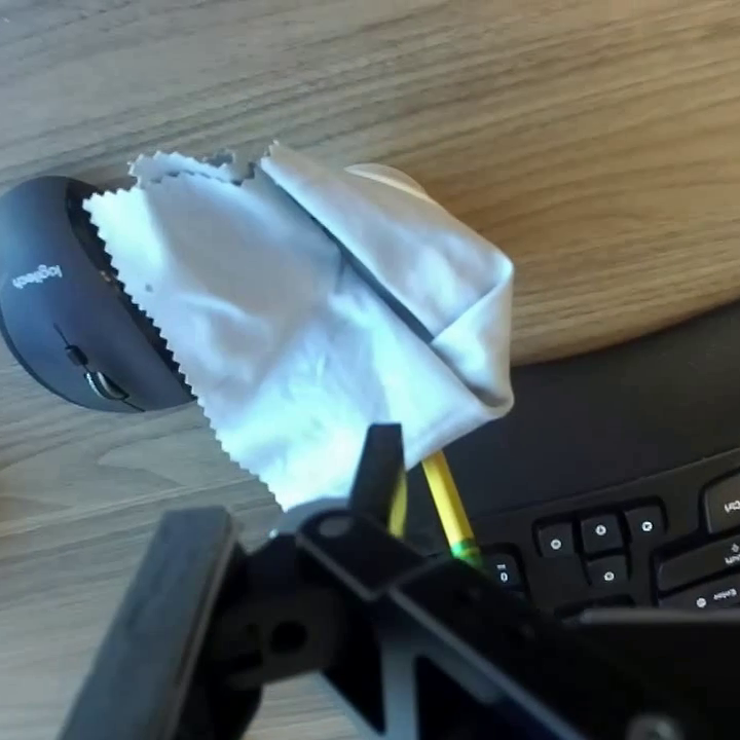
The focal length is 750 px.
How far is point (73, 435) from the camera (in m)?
0.35
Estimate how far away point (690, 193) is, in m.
0.32
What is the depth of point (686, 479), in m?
0.34
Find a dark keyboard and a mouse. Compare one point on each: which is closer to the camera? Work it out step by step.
Dark keyboard: at (634, 484), depth: about 33.7 cm
Mouse: at (86, 342), depth: about 29.4 cm
Depths: 29.4 < 33.7
Answer: mouse
